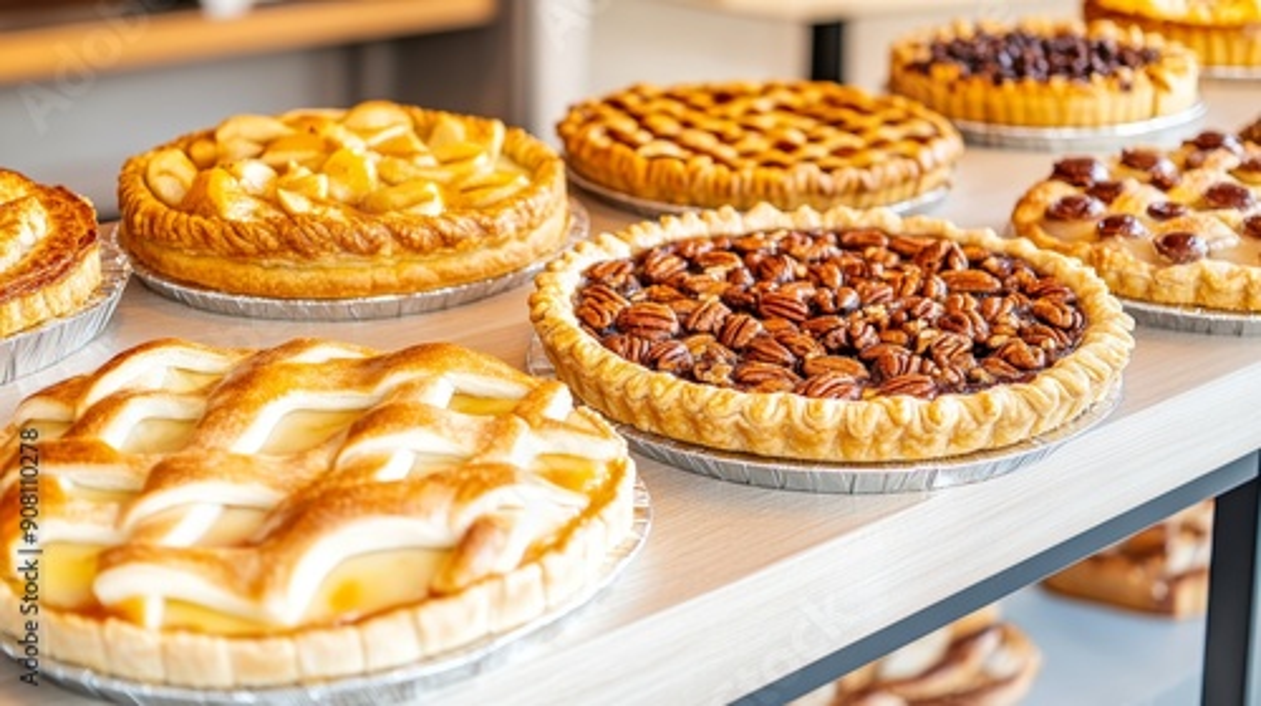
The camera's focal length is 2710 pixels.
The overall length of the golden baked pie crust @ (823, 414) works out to 23.1cm.
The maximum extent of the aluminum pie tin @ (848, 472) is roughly 22.9cm.
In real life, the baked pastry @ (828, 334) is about 25.6cm long.
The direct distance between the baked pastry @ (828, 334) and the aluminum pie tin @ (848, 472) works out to 9.3cm.
